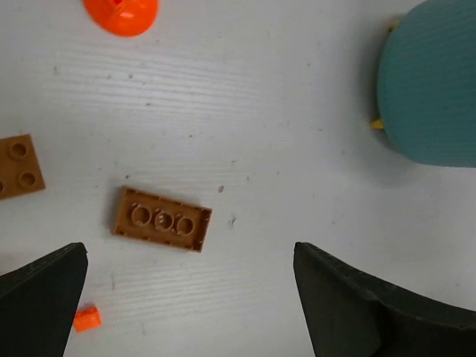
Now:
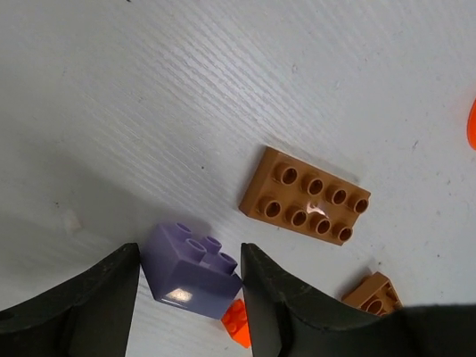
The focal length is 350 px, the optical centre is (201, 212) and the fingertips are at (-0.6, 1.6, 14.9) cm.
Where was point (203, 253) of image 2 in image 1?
out of view
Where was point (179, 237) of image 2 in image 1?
out of view
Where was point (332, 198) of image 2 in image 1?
out of view
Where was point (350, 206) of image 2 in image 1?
[9, 155]
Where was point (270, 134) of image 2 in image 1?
out of view
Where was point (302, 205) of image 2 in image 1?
out of view
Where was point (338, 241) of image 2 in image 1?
[28, 188]
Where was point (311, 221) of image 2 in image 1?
out of view
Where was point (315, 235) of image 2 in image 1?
out of view
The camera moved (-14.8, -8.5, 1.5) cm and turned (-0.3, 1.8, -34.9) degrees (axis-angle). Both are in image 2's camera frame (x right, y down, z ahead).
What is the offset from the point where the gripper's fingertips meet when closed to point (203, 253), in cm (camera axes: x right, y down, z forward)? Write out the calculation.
In image 1: out of view, so can't triangulate
Estimated depth: about 13.2 cm
Right of the camera = (x - centre x) * depth / focal length = (203 - 201) * 13.2 / 350 = 0.1 cm
Down from the camera = (y - centre y) * depth / focal length = (253 - 212) * 13.2 / 350 = 1.5 cm
From the fingertips = (right, down, depth) - fingertips = (0.1, 1.5, 13.2) - (-0.6, 1.6, 14.9) = (0.7, -0.1, -1.7) cm
If I closed now, would that point be between the fingertips? maybe
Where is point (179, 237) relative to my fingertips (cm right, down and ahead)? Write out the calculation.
In image 1: out of view, so can't triangulate
Estimated depth: about 14.0 cm
Right of the camera = (x - centre x) * depth / focal length = (179 - 201) * 14.0 / 350 = -0.9 cm
Down from the camera = (y - centre y) * depth / focal length = (237 - 212) * 14.0 / 350 = 1.0 cm
From the fingertips = (right, down, depth) - fingertips = (-0.9, 1.0, 14.0) - (-0.6, 1.6, 14.9) = (-0.3, -0.6, -0.9) cm
If I closed now, would that point be between the fingertips? maybe
